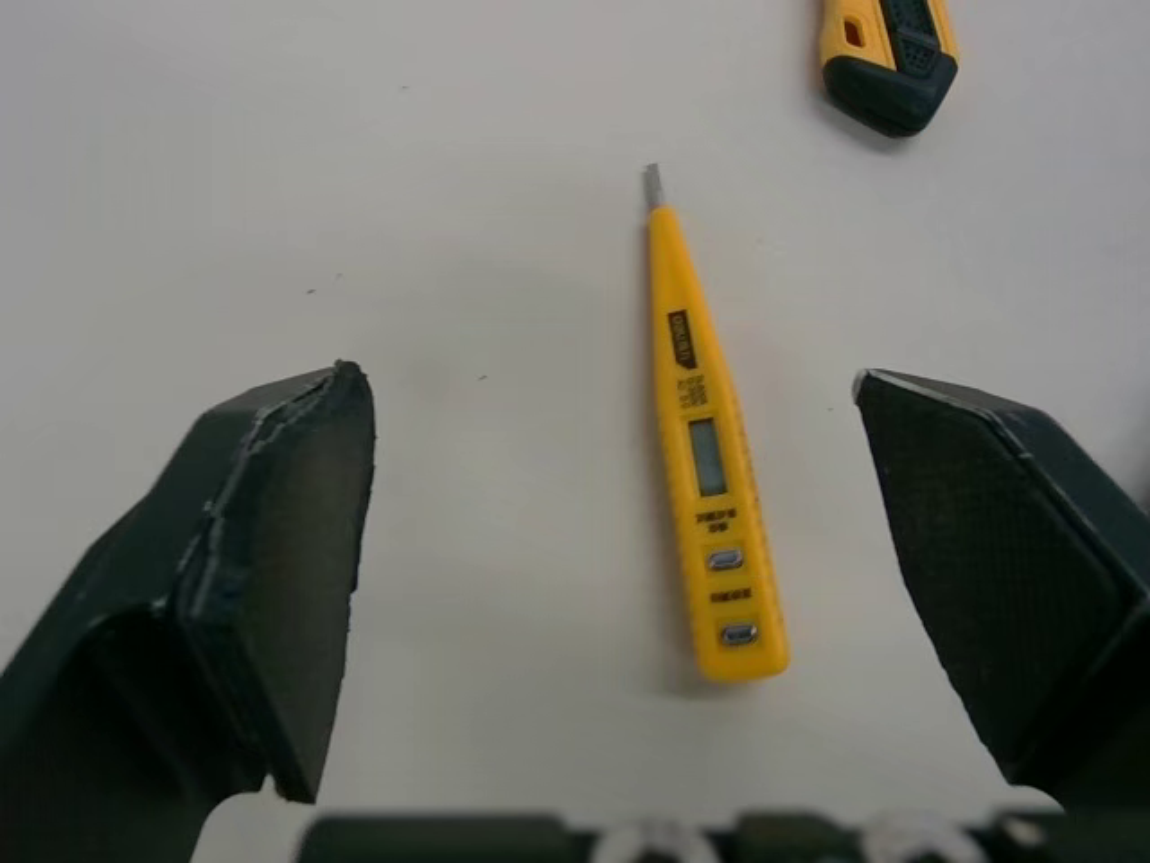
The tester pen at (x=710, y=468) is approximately 0.6 inches in width.
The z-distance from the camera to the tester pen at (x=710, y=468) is 5.6 inches.
